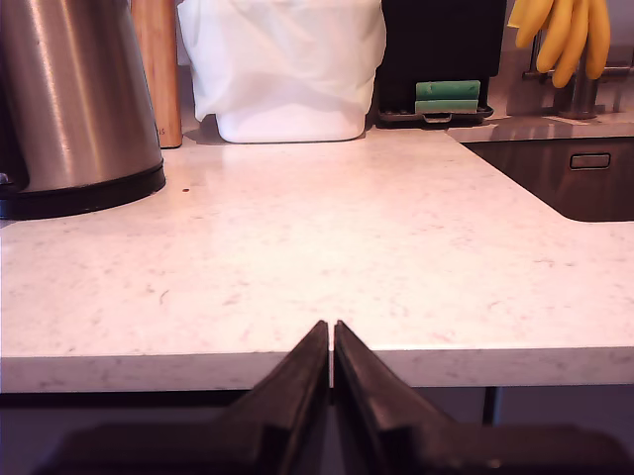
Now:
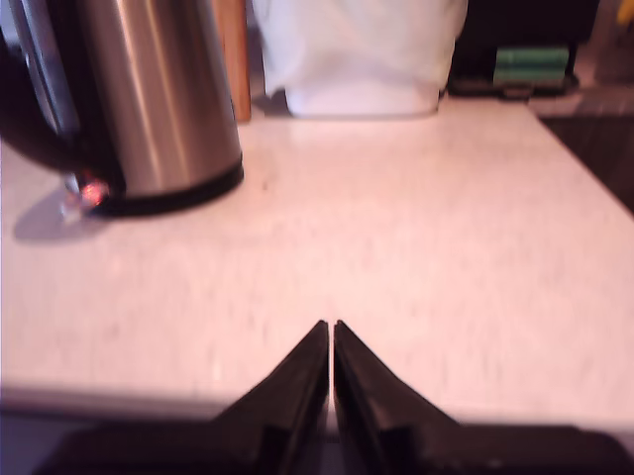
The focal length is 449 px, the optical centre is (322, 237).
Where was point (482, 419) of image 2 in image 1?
hidden
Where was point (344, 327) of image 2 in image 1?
on the gripper
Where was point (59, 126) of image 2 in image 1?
out of view
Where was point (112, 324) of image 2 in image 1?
out of view
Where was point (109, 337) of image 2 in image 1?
out of view
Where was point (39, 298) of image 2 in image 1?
out of view
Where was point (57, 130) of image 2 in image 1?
out of view
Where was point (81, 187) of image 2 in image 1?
out of view
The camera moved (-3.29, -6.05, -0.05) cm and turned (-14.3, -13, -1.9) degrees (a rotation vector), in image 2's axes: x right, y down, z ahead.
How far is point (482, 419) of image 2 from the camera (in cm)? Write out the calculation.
Match in image 1: hidden, so can't triangulate
Depth ≈ 18.5 cm
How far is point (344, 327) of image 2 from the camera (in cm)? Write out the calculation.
Match in image 1: it moves with the camera, so can't triangulate
Depth ≈ 12.3 cm
